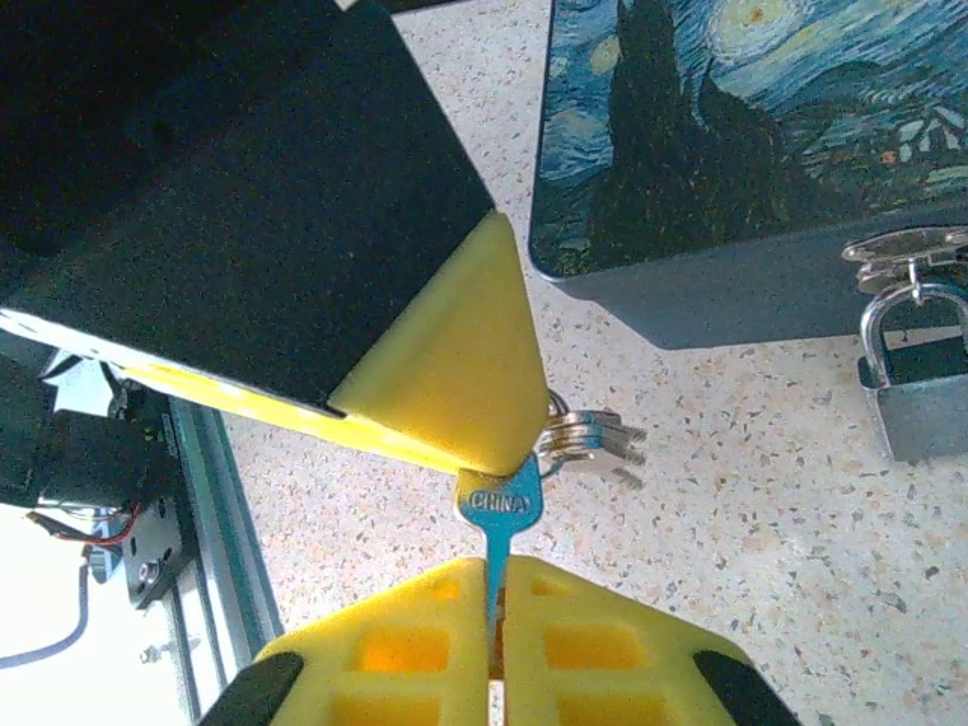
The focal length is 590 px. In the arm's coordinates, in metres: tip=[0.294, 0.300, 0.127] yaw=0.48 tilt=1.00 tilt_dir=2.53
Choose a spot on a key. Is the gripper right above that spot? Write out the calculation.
Key: pixel (502, 507)
Where the gripper would land: (718, 595)
Error right in the image ≈ 0.003 m
Error up in the image ≈ 0.012 m
Image right, in the arm's axes = (cos(yaw), sin(yaw)) = (cos(0.48), sin(0.48)) = (0.887, 0.462)
Image up, in the arm's axes = (-sin(yaw), cos(yaw)) = (-0.462, 0.887)
Move = error right × image right + error up × image up = 0.003 × (0.887, 0.462) + 0.012 × (-0.462, 0.887) = (-0.003, 0.012) m
Target = tip + move = (0.294, 0.300) + (-0.003, 0.012) = (0.291, 0.312) m
Distance to move = √((-0.003)² + 0.012²) = 0.012 m
Lined up (within 0.02 m)? 0.012 < 0.02, so yes
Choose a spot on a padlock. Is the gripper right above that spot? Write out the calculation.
Padlock: pixel (915, 384)
Where the gripper would land: (718, 595)
Error right in the image ≈ 0.062 m
Error up in the image ≈ 0.046 m
Image right, in the arm's axes = (cos(yaw), sin(yaw)) = (cos(0.48), sin(0.48)) = (0.887, 0.462)
Image up, in the arm's axes = (-sin(yaw), cos(yaw)) = (-0.462, 0.887)
Move = error right × image right + error up × image up = 0.062 × (0.887, 0.462) + 0.046 × (-0.462, 0.887) = (0.034, 0.069) m
Target = tip + move = (0.294, 0.300) + (0.034, 0.069) = (0.328, 0.369) m
Distance to move = √(0.034² + 0.069²) = 0.077 m
Lined up (within 0.02 m)? 0.077 ≥ 0.02, so no
